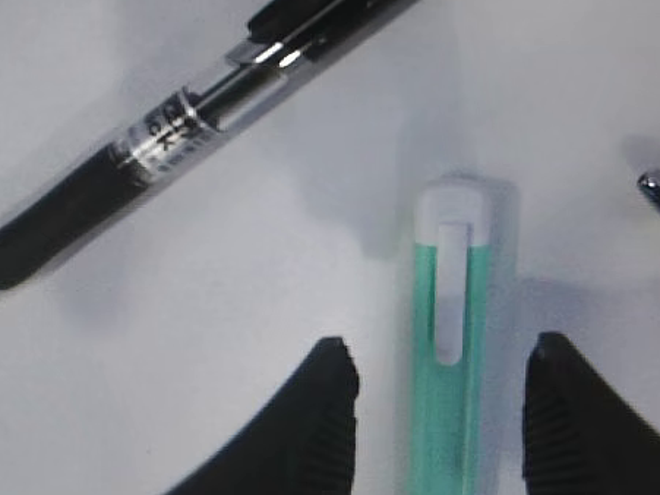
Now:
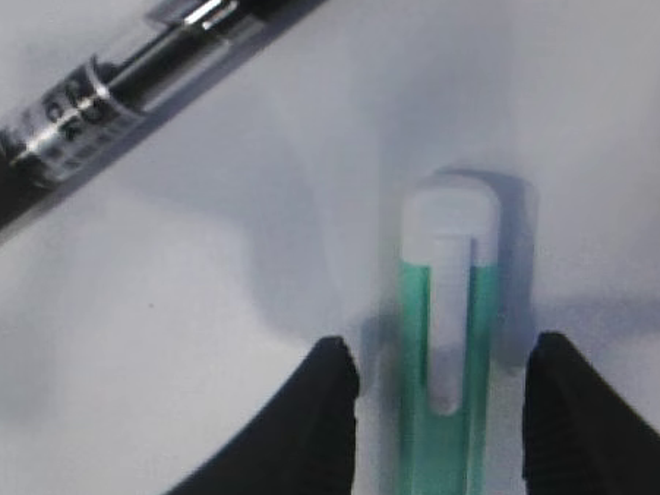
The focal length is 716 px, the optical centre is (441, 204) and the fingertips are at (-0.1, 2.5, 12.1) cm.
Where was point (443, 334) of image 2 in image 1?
[446, 299]
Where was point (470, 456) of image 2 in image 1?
[469, 403]
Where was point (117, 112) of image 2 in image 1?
[201, 128]
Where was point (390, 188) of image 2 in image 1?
[405, 190]
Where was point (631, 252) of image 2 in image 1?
[593, 238]
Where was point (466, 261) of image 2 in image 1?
[464, 242]
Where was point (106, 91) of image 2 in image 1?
[193, 112]
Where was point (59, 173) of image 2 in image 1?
[153, 175]
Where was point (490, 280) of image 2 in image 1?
[483, 257]
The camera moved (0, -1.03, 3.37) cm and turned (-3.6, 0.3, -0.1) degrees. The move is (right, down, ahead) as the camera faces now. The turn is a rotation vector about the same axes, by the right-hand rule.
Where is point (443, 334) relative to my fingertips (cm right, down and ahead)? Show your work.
Match in image 1: (446, 299)
Lens distortion: small
With the camera's turn undone = (446, 299) rotated by (3.6, -0.3, 0.1) degrees = (442, 254)
Parallax in y = 254 - 334 = -80 px
Pixels from centre = 254 - 204 = 50 px
Depth = (focal length × move down - pixels from centre × move ahead) / parallax = (716 × (-1.03) - 50 × 3.37) / (-80) = (-737.48 - 168.5) / (-80) = -905.98 / (-80) = 11.3 cm
Right of the camera = (x - centre x) × depth / focal length = (443 - 441) × 11.3 / 716 = 0.0 cm
Down from the camera = (y - centre y) × depth / focal length = (334 - 204) × 11.3 / 716 = 2.1 cm
Offset = (right, down, depth) - fingertips = (0.0, 2.1, 11.3) - (-0.1, 2.5, 12.1) = (0.1, -0.4, -0.8) cm
Would the fingertips close on that exact spot? yes
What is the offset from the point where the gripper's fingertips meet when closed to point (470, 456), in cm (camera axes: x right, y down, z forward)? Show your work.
Match in image 1: (469, 403)
Lens distortion: small
With the camera's turn undone = (469, 403) rotated by (3.6, -0.3, 0.1) degrees = (465, 355)
Parallax in y = 355 - 456 = -101 px
Pixels from centre = 355 - 204 = 151 px
Depth = (focal length × move down - pixels from centre × move ahead) / parallax = (716 × (-1.03) - 151 × 3.37) / (-101) = (-737.48 - 508.87) / (-101) = -1246.35 / (-101) = 12.3 cm
Right of the camera = (x - centre x) × depth / focal length = (470 - 441) × 12.3 / 716 = 0.5 cm
Down from the camera = (y - centre y) × depth / focal length = (456 - 204) × 12.3 / 716 = 4.3 cm
Offset = (right, down, depth) - fingertips = (0.5, 4.3, 12.3) - (-0.1, 2.5, 12.1) = (0.6, 1.8, 0.2) cm
Would the fingertips close on that exact spot? maybe
